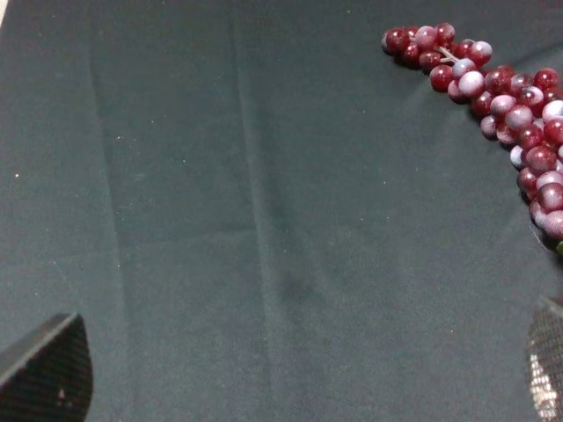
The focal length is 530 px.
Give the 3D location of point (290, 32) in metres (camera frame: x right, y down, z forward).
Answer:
(0.009, -0.162, 0.498)

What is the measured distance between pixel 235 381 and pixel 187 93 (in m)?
0.25

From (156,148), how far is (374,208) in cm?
18.2

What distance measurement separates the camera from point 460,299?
360mm

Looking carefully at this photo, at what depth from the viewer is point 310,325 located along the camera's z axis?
13.97 inches

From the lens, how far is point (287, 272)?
0.38 meters

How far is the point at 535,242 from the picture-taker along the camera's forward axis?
0.38 meters

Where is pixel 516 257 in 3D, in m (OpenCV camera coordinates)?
(0.163, 0.034, 0.373)

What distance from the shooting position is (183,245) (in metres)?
0.39

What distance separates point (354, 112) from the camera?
1.463 ft

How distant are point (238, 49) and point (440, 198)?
228mm

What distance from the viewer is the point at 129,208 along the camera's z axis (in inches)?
16.01

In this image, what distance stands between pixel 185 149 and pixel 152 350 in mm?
163

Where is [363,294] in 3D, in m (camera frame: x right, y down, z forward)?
(0.056, 0.059, 0.365)

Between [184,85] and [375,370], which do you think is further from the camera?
[184,85]

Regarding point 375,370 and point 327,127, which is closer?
point 375,370

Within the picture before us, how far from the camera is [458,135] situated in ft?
1.40

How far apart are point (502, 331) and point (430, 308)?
1.82 inches

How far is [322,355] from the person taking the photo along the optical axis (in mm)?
345

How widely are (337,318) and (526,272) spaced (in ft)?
0.44
